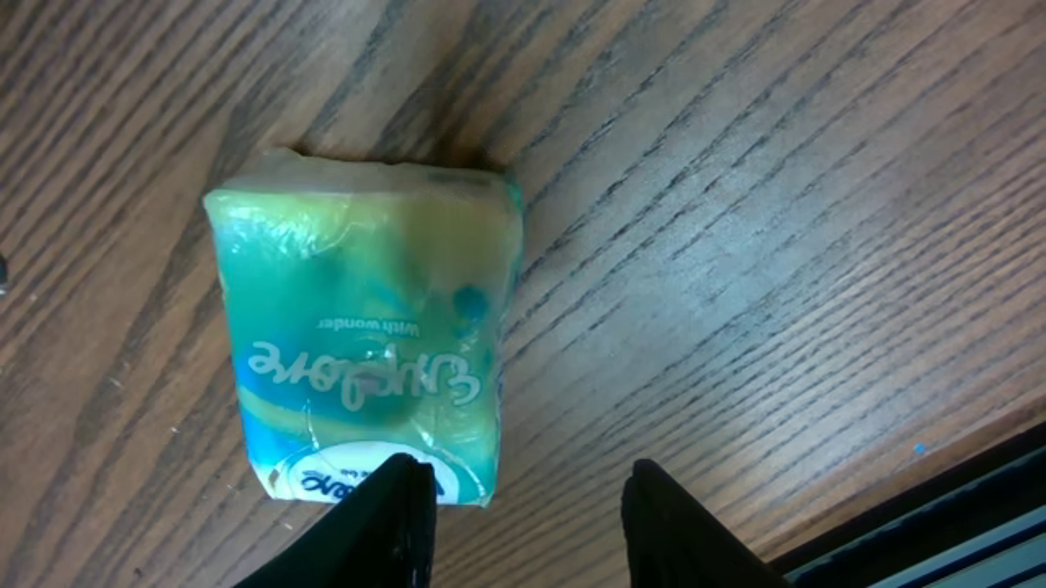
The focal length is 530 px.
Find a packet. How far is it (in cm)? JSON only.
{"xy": [368, 345], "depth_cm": 9.7}
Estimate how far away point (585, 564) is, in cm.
17.3
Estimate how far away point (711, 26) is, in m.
0.099
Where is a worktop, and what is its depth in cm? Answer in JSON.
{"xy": [785, 245], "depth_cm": 12.1}
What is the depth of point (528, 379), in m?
0.136
